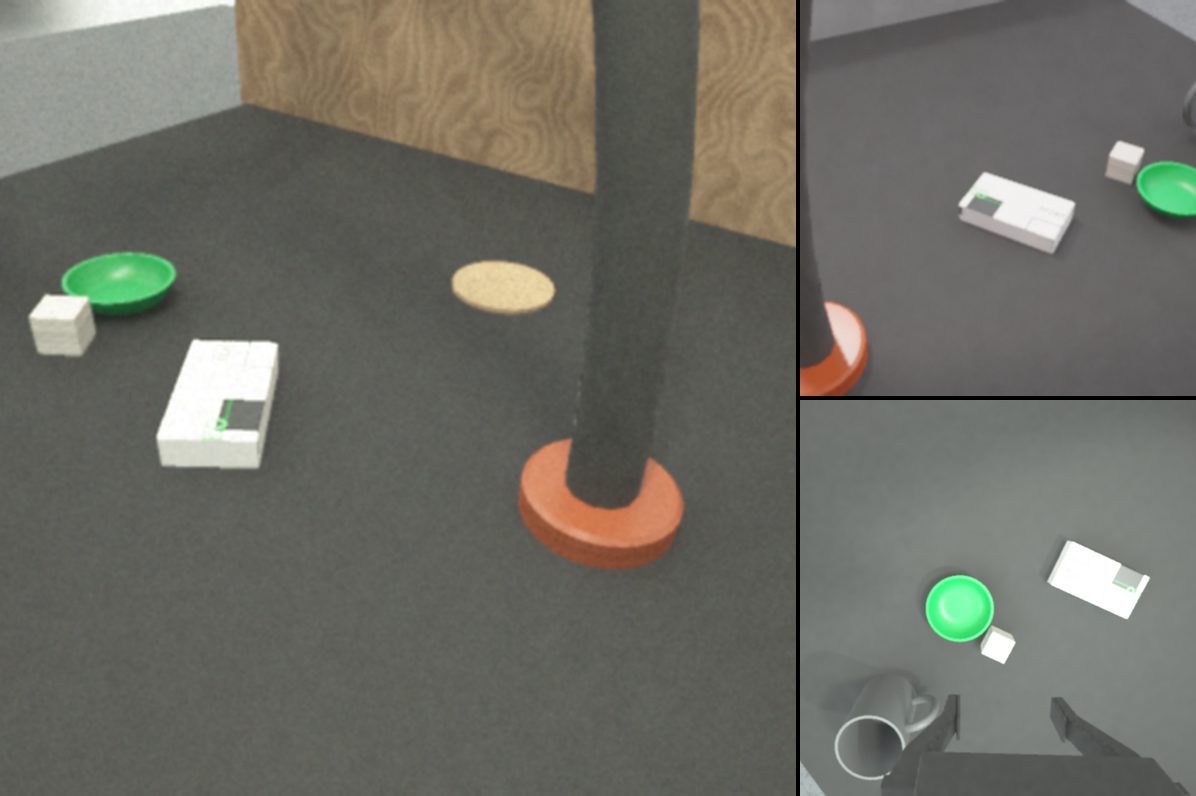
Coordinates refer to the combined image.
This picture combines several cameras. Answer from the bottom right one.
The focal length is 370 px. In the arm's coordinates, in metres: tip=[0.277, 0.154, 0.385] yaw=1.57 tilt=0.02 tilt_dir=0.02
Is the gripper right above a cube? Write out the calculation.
Cube: pixel (997, 643)
Spot straight below the gripper: (976, 587)
Error right in the picture: about 0.028 m
Error up in the picture: about -0.068 m
Picture right, in the arm's axes = (cos(yaw), sin(yaw)) = (cos(1.57), sin(1.57)) = (0.001, 1.000)
Picture up, in the arm's axes = (-sin(yaw), cos(yaw)) = (-1.000, 0.001)
Move = error right * picture right + error up * picture up = 0.028 * (0.001, 1.000) + (-0.068) * (-1.000, 0.001) = (0.068, 0.028) m
Goal = tip + move = (0.277, 0.154) + (0.068, 0.028) = (0.345, 0.182) m
Length of the move = sqrt(0.068^2 + 0.028^2) = 0.074 m
Lined up (within 0.02 m)? 0.074 >= 0.02, so no
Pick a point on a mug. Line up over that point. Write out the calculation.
Mug: pixel (875, 737)
Spot straight below the gripper: (976, 587)
Error right in the picture: about -0.125 m
Error up in the picture: about -0.196 m
Picture right, in the arm's axes = (cos(yaw), sin(yaw)) = (cos(1.57), sin(1.57)) = (0.001, 1.000)
Picture up, in the arm's axes = (-sin(yaw), cos(yaw)) = (-1.000, 0.001)
Move = error right * picture right + error up * picture up = -0.125 * (0.001, 1.000) + (-0.196) * (-1.000, 0.001) = (0.196, -0.125) m
Goal = tip + move = (0.277, 0.154) + (0.196, -0.125) = (0.473, 0.029) m
Length of the move = sqrt(0.196^2 + (-0.125)^2) = 0.232 m
Lined up before the move (within 0.02 m)? 0.232 >= 0.02, so no
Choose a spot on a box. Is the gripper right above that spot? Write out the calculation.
Box: pixel (1097, 579)
Spot straight below the gripper: (976, 587)
Error right in the picture: about 0.148 m
Error up in the picture: about 0.016 m
Picture right, in the arm's axes = (cos(yaw), sin(yaw)) = (cos(1.57), sin(1.57)) = (0.001, 1.000)
Picture up, in the arm's axes = (-sin(yaw), cos(yaw)) = (-1.000, 0.001)
Move = error right * picture right + error up * picture up = 0.148 * (0.001, 1.000) + 0.016 * (-1.000, 0.001) = (-0.016, 0.148) m
Goal = tip + move = (0.277, 0.154) + (-0.016, 0.148) = (0.261, 0.302) m
Length of the move = sqrt((-0.016)^2 + 0.148^2) = 0.149 m
Lined up (within 0.02 m)? 0.149 >= 0.02, so no
